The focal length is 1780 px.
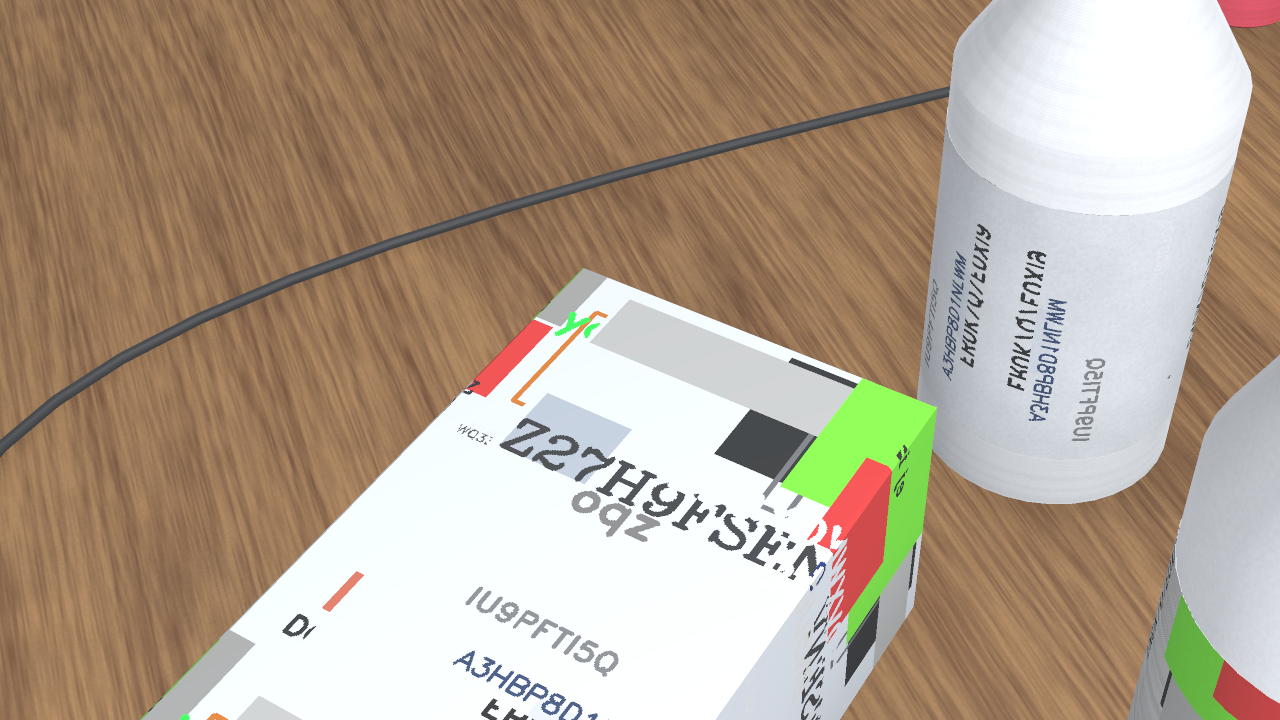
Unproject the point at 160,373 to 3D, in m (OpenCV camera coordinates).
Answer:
(-0.121, 0.003, 0.452)

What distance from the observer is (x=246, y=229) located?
492 millimetres

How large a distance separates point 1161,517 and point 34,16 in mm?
385

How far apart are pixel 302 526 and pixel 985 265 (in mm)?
166

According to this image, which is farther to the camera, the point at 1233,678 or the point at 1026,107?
the point at 1026,107

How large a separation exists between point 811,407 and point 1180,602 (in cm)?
10.4

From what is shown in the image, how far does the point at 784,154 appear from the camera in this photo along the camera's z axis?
50.9 cm

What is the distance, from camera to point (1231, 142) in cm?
35.3

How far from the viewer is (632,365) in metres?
0.357

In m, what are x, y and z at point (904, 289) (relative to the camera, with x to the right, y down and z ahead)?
(0.069, -0.018, 0.466)

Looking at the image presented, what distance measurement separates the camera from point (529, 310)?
18.29 inches

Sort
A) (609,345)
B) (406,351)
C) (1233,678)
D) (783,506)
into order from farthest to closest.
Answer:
(406,351) > (609,345) > (783,506) > (1233,678)

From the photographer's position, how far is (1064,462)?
401 mm

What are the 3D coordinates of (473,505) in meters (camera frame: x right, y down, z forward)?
(-0.031, 0.027, 0.331)

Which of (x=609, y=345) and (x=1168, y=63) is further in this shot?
(x=609, y=345)

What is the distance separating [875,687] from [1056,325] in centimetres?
8.5

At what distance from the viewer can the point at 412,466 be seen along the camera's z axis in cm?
33.9

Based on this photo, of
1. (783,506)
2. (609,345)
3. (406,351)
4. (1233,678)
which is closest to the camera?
(1233,678)

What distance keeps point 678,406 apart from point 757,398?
0.051ft

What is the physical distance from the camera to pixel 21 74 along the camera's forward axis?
0.551 meters

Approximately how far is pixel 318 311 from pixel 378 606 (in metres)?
0.167

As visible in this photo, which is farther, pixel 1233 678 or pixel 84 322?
pixel 84 322

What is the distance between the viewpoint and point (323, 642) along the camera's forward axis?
0.309 meters
